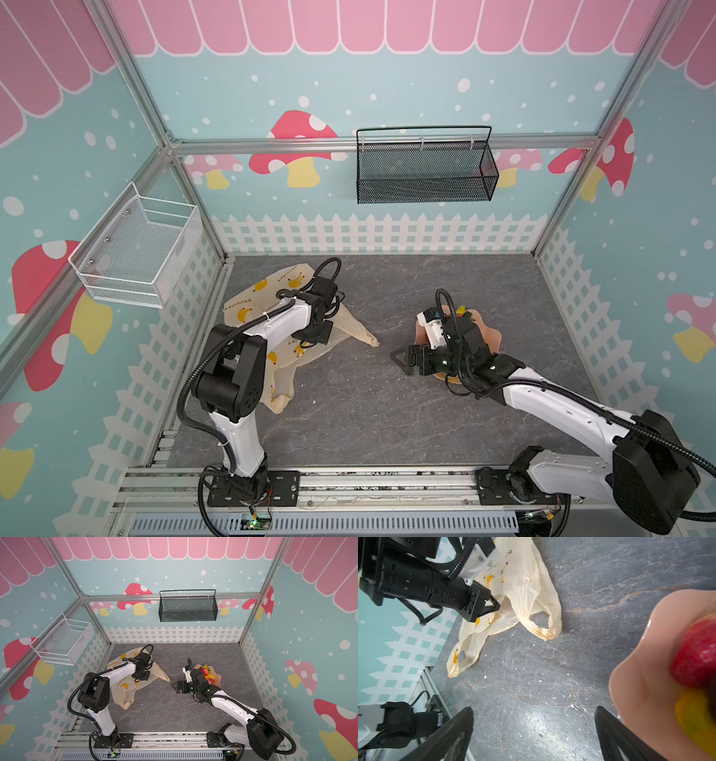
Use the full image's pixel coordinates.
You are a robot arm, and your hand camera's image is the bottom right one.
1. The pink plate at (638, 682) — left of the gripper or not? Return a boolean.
False
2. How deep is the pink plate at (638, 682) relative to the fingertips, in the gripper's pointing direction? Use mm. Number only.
49
